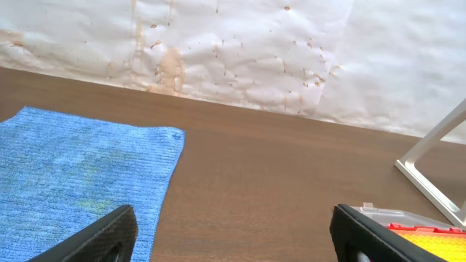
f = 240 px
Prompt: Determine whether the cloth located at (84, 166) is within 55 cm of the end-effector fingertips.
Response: yes

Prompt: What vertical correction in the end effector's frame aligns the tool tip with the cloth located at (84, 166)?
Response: 11.3 cm down

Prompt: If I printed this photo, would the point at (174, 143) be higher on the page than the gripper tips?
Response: yes

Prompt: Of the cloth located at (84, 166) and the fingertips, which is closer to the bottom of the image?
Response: the fingertips

